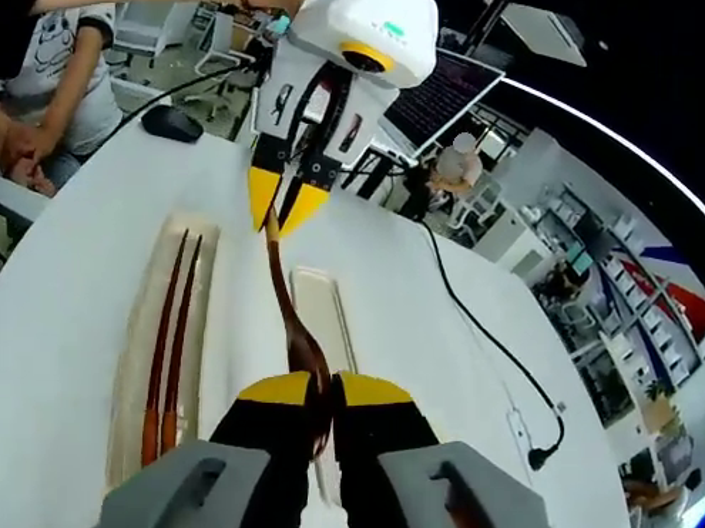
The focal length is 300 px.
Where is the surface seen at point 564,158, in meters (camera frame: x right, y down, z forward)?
(3.670, -1.668, 3.985)

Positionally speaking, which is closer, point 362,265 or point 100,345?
point 100,345

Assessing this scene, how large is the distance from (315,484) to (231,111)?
8.803ft

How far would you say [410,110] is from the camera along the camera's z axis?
1.744 feet

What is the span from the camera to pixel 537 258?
3095 millimetres

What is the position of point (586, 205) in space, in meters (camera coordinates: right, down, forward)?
(3.721, -0.803, 3.654)

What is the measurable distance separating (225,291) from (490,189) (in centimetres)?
346.5

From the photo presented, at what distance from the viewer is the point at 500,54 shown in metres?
1.291

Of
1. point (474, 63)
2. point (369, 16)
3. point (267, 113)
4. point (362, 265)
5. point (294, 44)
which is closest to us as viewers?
point (369, 16)

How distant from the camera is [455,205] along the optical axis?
2257 mm

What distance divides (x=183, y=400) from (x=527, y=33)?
12.037 ft

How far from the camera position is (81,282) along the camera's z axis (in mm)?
155

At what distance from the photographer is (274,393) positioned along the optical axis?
0.087m

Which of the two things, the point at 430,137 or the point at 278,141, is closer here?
the point at 278,141

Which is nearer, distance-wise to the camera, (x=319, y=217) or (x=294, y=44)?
(x=294, y=44)

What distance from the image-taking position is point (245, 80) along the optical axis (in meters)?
2.127

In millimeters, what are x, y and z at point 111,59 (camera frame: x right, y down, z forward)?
(-1932, -1633, 1417)

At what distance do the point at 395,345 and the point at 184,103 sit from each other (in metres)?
2.426

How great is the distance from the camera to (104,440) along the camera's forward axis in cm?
10.6

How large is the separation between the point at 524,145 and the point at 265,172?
19.082 ft

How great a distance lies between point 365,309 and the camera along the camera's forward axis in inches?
13.39

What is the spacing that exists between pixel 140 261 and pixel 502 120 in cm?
607.9

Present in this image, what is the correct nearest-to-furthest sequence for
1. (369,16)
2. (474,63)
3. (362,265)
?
(369,16), (362,265), (474,63)
